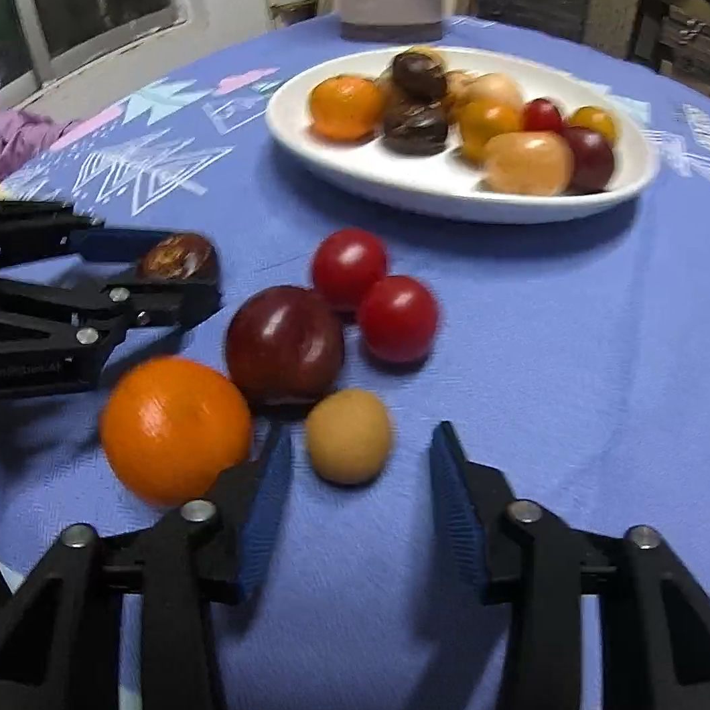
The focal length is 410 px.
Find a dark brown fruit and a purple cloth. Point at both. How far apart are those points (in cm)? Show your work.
Dark brown fruit: pixel (285, 336), depth ≈ 11.7 cm
Purple cloth: pixel (36, 130), depth ≈ 60.8 cm
Gap across the image ≈ 81.1 cm
Depth gap = 60.8 - 11.7 = 49.1 cm
Straight-line distance = √(gap across the image² + depth gap²) = √(81.1² + 49.1²) = 94.8 cm
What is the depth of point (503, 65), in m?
0.293
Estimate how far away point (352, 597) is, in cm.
9.9
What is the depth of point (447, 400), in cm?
13.9
